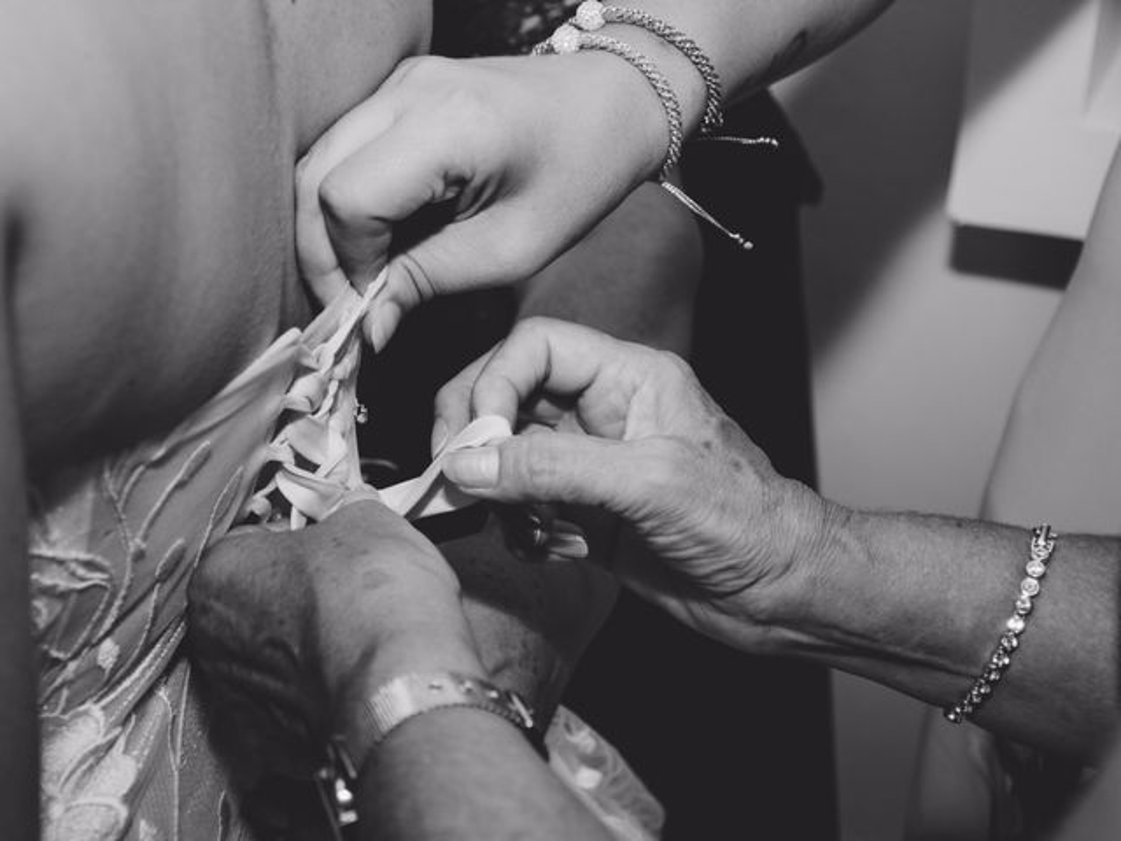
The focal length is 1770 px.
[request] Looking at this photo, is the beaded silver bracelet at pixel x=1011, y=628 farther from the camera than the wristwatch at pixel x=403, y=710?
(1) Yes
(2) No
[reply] (1)
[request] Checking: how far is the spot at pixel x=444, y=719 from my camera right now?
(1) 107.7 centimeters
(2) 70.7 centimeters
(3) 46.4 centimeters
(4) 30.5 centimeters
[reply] (3)
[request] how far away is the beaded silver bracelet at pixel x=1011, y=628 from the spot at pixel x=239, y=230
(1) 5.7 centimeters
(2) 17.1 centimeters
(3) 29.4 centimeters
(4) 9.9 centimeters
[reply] (3)
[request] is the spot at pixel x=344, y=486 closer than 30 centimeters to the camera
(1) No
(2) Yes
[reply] (1)
